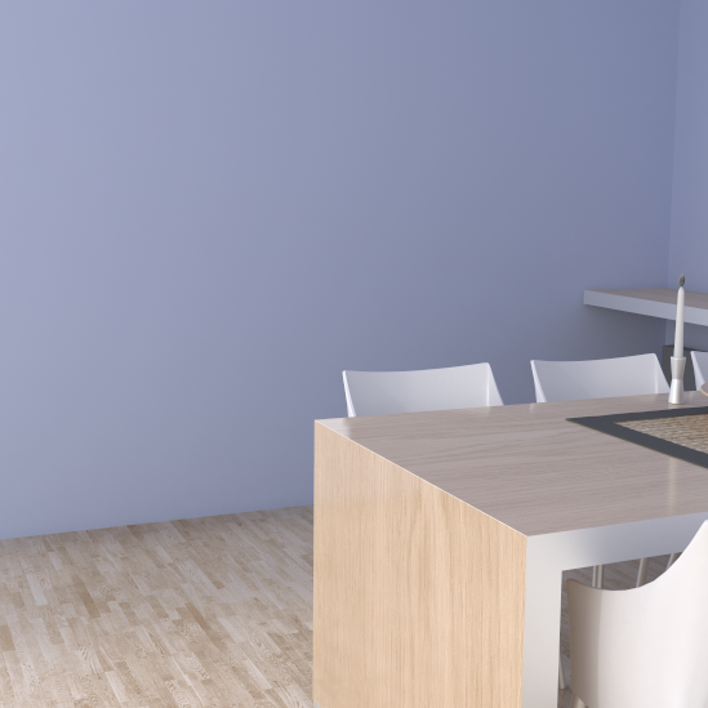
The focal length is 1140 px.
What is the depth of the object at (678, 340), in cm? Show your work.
Opposite edges: (683, 275), (675, 405)
True size ≈ 34.5 cm
Apparent size = √((683 - 675)² + (405 - 275)²) = 130 px
Distance from the camera = focal length · true size / apparent size = 1140 · 34.5 / 130 = 302.5 cm
